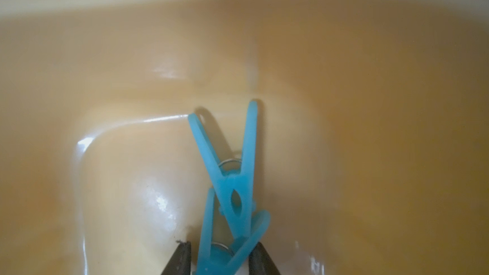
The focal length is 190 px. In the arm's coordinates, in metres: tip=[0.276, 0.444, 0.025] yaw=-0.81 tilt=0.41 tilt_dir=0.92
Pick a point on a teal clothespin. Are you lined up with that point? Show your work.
Teal clothespin: at (214, 267)
Going straight down, the gripper lands at: (220, 250)
Gap right in the image ≈ -0.002 m
Gap up in the image ≈ -0.001 m
Image right, in the arm's axes = (cos(yaw), sin(yaw)) = (cos(-0.81), sin(-0.81)) = (0.689, -0.724)
Image up, in the arm's axes = (-sin(yaw), cos(yaw)) = (0.724, 0.689)
Move = gap right * image right + gap up * image up = -0.002 * (0.689, -0.724) + (-0.001) * (0.724, 0.689) = (-0.002, 0.001) m
Target = tip + move = (0.276, 0.444) + (-0.002, 0.001) = (0.274, 0.445) m
Distance to move = sqrt((-0.002)^2 + 0.001^2) = 0.002 m
Lined up (within 0.02 m)? 0.002 < 0.02, so yes
